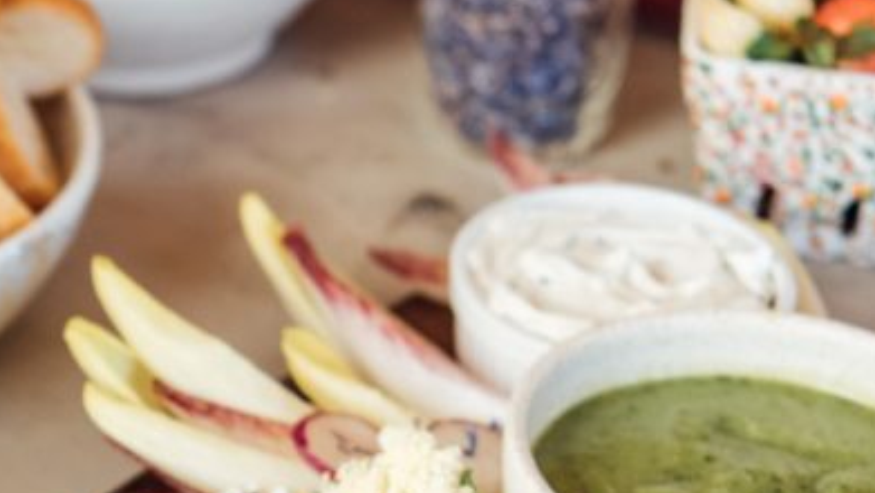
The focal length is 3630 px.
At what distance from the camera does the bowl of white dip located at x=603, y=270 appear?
95.2 cm
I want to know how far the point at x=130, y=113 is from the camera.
113.5 cm
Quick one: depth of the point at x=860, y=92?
99.4 cm
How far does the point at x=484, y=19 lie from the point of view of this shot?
107.4 cm
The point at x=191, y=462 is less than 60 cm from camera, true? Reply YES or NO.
NO
